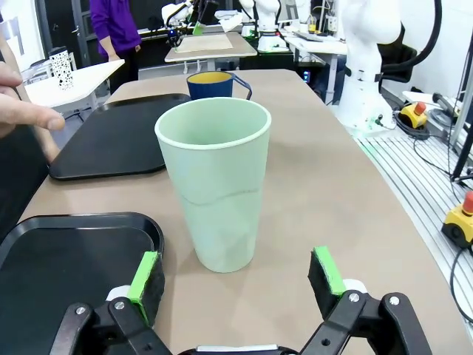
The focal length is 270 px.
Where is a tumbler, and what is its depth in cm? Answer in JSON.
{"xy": [217, 192], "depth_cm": 18.4}
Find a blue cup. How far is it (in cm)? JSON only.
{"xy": [214, 84], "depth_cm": 39.6}
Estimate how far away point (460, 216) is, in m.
0.409
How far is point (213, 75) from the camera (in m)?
0.451
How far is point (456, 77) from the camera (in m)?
1.831
